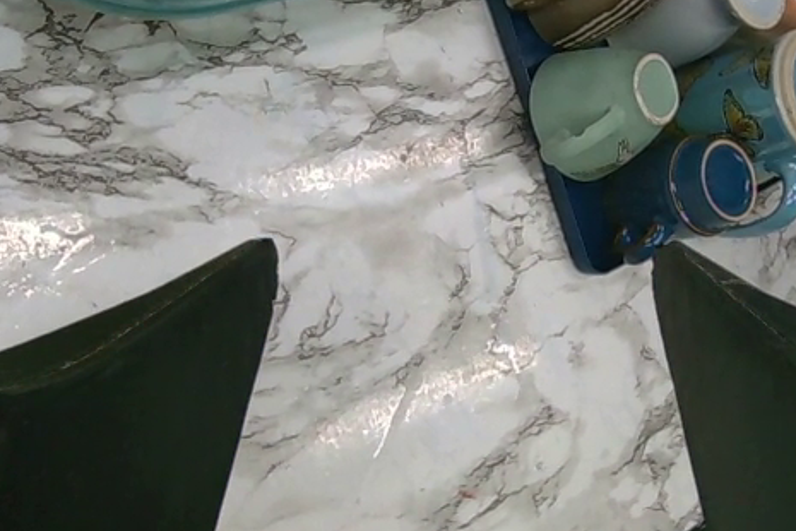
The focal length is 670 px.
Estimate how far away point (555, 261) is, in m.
0.427
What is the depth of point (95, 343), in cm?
8.8
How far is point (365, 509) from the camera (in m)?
0.341
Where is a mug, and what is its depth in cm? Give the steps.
Pixel: (601, 103)
Opposite edges: (529, 114), (673, 114)
Apparent size = 673 - 529 = 144 px
Real size ≈ 8.6 cm
Distance from the camera = focal length × real size / apparent size = 670 × 8.6 / 144 = 40.0 cm
